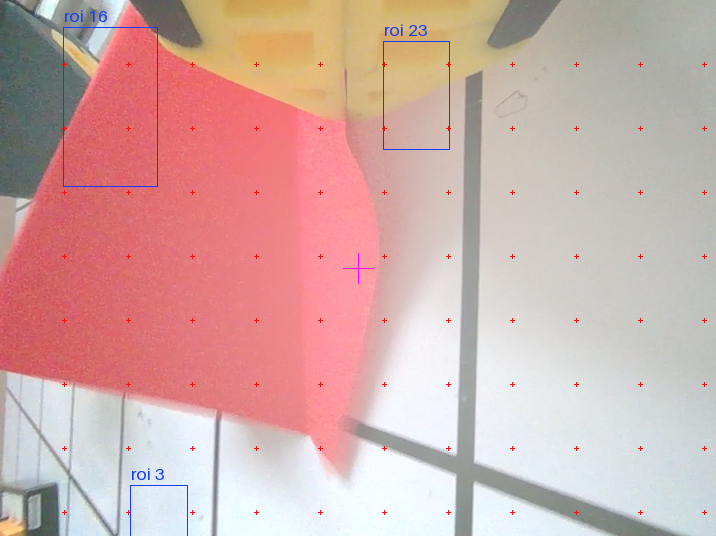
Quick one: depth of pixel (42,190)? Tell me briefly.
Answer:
It's roughly 106 mm from the lens.
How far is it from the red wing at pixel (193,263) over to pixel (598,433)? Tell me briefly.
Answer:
Estimated: 96 mm.
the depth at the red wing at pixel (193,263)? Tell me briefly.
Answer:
That's 117 mm.
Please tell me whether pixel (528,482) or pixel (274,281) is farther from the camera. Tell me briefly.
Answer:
Pixel (274,281) is deeper.
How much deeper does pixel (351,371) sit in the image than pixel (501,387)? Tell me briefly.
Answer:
About 28 mm further away.
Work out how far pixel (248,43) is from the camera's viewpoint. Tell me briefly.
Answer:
About 68 mm.
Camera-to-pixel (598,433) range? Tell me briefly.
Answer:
Depth: 72 mm.
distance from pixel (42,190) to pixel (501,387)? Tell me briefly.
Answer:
Looks like 111 mm.
